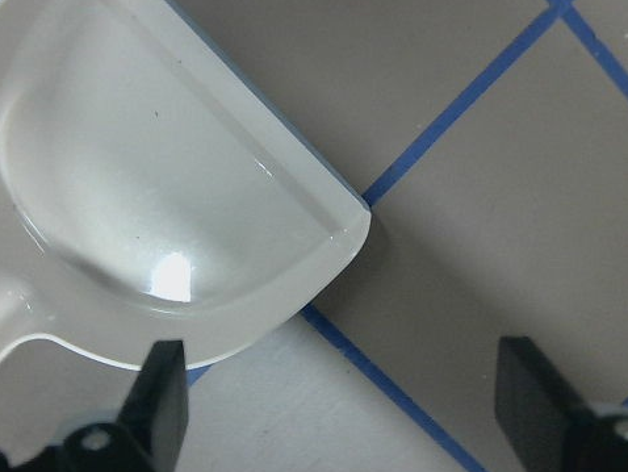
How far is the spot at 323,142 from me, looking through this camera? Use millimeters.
369 millimeters
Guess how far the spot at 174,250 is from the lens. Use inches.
14.0 inches
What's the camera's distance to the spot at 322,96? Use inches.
14.4 inches
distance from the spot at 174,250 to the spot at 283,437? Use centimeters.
13.9 centimeters
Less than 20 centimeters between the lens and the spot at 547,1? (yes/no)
No
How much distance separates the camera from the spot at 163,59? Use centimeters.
34.0 centimeters
